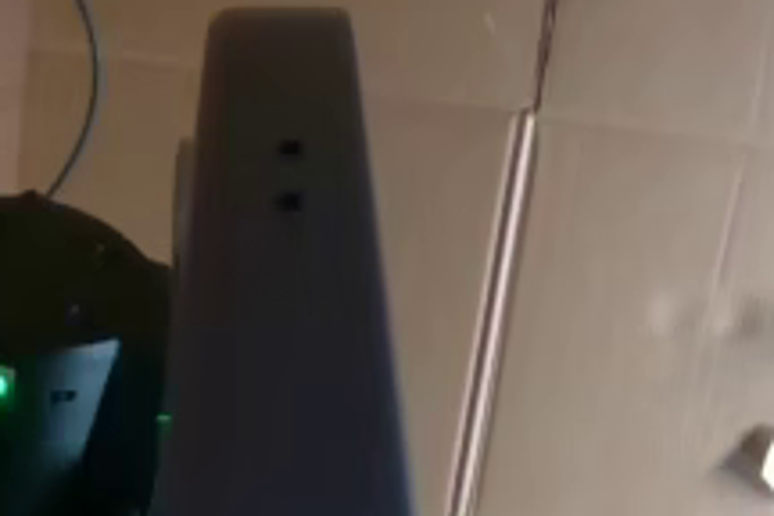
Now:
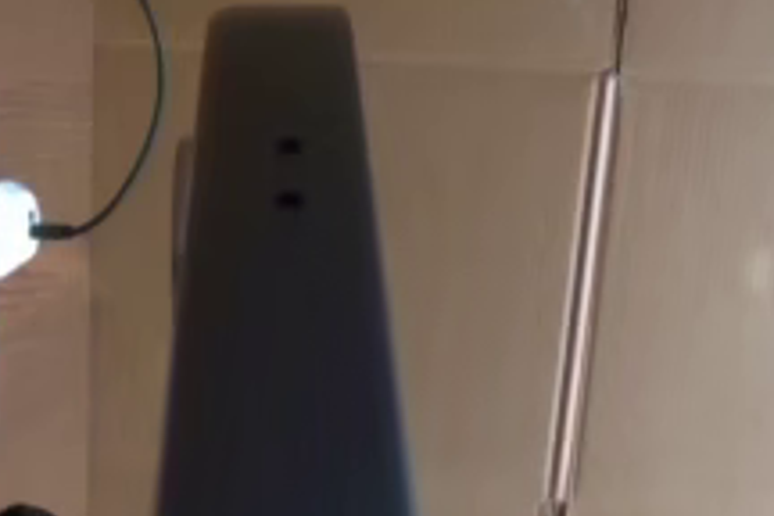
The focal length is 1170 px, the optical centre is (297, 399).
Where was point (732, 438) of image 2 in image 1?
[627, 470]
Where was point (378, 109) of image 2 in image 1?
hidden
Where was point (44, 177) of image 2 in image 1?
out of view
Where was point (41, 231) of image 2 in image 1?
out of view
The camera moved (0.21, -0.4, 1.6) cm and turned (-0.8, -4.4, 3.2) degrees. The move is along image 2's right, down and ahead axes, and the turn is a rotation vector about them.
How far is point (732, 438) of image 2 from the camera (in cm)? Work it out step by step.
In image 1: (627, 470)
Lens distortion: small
Without the rotation = (627, 470) rotated by (0.8, 4.4, -3.2) degrees = (729, 434)
Parallax in y = 434 - 438 = -4 px, too small to triangulate
Depth by eye ≈ 103.4 cm
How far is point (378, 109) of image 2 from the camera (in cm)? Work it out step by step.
In image 1: hidden, so can't triangulate
Depth by eye ≈ 98.9 cm
